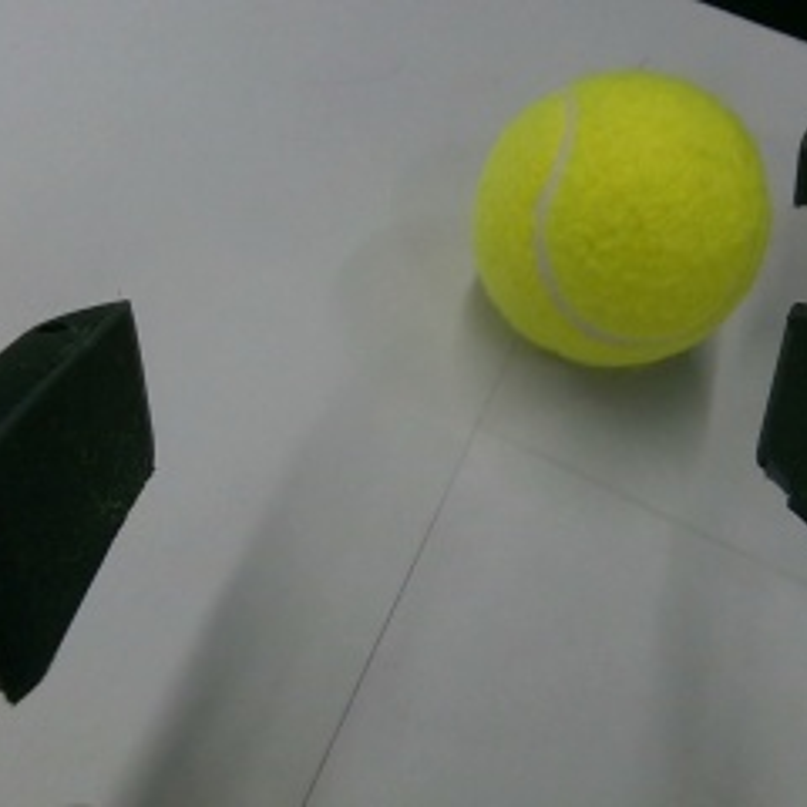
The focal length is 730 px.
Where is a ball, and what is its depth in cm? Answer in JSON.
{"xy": [620, 213], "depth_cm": 14.1}
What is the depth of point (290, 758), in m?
0.129
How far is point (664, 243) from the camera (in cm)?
14.2
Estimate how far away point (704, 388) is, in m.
0.195
